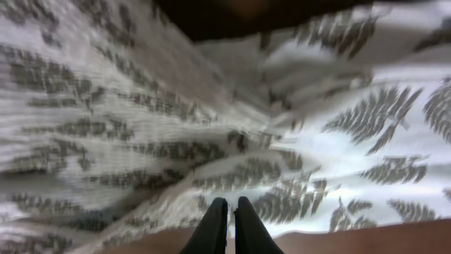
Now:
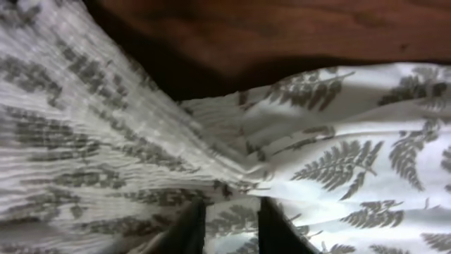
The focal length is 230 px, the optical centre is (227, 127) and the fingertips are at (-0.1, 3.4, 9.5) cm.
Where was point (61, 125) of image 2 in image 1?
[61, 67]
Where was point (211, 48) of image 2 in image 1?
out of view
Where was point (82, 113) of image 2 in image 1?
[83, 52]
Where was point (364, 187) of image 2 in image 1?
[392, 141]
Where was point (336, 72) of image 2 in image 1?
[370, 12]
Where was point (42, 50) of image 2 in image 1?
out of view
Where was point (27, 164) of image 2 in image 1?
[28, 110]
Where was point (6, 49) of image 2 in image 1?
out of view
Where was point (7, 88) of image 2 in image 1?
out of view
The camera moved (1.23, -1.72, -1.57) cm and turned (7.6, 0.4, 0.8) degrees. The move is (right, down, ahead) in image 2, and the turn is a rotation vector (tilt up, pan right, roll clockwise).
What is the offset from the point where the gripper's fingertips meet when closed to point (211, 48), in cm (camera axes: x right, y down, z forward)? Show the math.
Match in image 1: out of view, so can't triangulate
Depth ≈ 17.4 cm
Right of the camera = (x - centre x) × depth / focal length = (211 - 227) × 17.4 / 230 = -1.2 cm
Down from the camera = (y - centre y) × depth / focal length = (48 - 127) × 17.4 / 230 = -6.0 cm
From the fingertips = (right, down, depth) - fingertips = (-1.2, -6.0, 17.4) - (-0.1, 3.4, 9.5) = (-1.1, -9.4, 7.9) cm
Is that point where the fingertips would close? no
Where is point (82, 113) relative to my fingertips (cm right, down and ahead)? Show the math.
Match in image 1: (83, 52)
Lens distortion: small
Without the rotation = (83, 52) rotated by (-7.6, -0.4, -0.8) degrees = (85, 86)
Parallax in y = 86 - 113 = -27 px
Pixels from centre = 86 - 127 = -41 px
Depth = (focal length × move down - pixels from centre × move ahead) / parallax = (230 × (-1.72) - (-41) × (-1.57)) / (-27) = (-395.6 - 64.37) / (-27) = -459.97 / (-27) = 17.0 cm
Right of the camera ≈ -10.9 cm
Down from the camera ≈ -1.0 cm
From the fingertips = (right, down, depth) - fingertips = (-10.9, -1.0, 17.0) - (-0.1, 3.4, 9.5) = (-10.8, -4.4, 7.5) cm
Is that point where the fingertips would close? no
